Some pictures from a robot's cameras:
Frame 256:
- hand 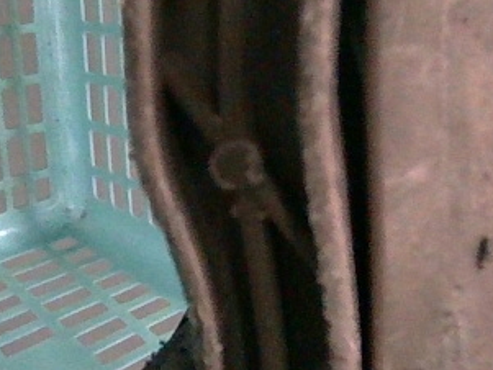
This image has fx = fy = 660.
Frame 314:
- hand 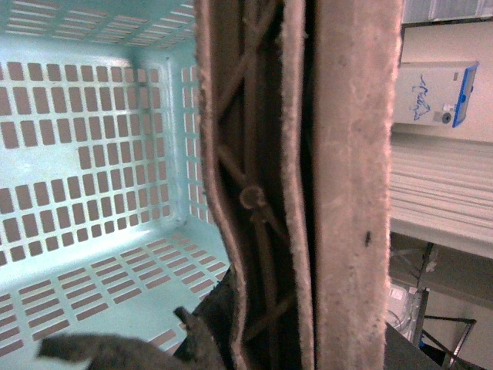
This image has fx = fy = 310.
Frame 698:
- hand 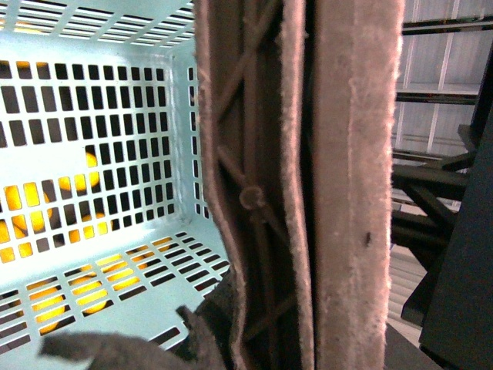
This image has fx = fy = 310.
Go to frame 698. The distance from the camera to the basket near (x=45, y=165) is 277 millimeters.
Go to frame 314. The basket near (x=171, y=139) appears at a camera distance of 345 millimeters.
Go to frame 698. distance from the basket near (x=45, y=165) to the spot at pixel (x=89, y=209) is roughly 60 millimeters
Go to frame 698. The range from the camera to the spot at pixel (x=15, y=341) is 227 millimeters.
